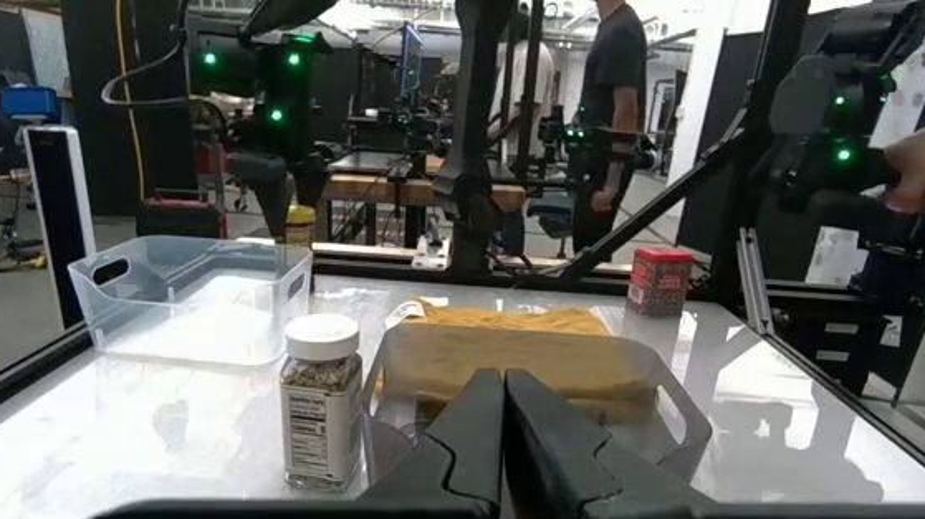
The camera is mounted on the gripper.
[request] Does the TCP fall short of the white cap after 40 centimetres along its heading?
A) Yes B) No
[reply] B
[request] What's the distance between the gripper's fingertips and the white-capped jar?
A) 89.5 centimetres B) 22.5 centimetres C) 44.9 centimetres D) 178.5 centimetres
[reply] B
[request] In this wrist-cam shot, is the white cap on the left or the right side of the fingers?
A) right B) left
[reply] B
